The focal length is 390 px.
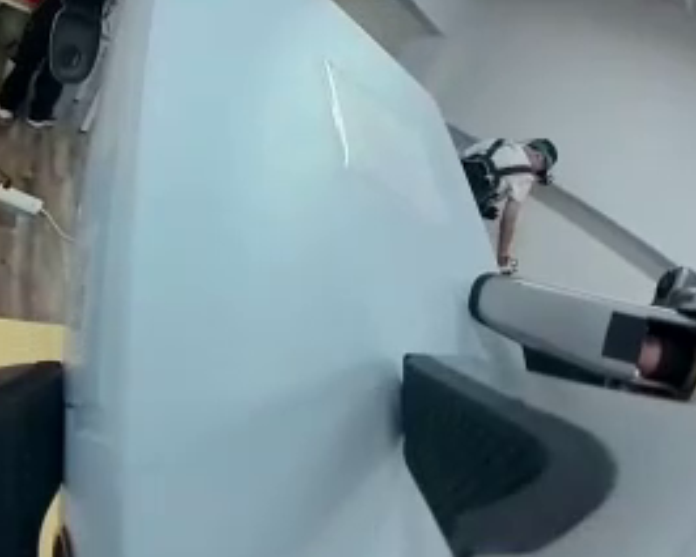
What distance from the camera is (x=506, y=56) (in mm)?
2989

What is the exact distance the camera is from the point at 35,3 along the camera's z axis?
147.9cm

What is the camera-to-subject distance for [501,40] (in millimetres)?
3000

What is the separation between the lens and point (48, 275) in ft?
4.059

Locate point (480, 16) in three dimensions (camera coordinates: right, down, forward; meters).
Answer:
(1.316, -2.235, 3.081)

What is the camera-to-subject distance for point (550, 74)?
2.817 m

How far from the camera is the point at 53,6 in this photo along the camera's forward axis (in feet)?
4.500

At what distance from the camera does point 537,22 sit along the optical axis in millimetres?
2829

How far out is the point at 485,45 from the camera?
10.096 feet

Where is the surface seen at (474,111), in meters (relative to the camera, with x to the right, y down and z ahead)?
(1.120, -1.341, 3.159)

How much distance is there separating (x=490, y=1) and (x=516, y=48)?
569mm

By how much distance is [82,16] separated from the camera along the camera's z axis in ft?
4.744

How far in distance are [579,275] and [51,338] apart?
3171 millimetres

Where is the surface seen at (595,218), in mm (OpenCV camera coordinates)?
(1801, -349, 2778)
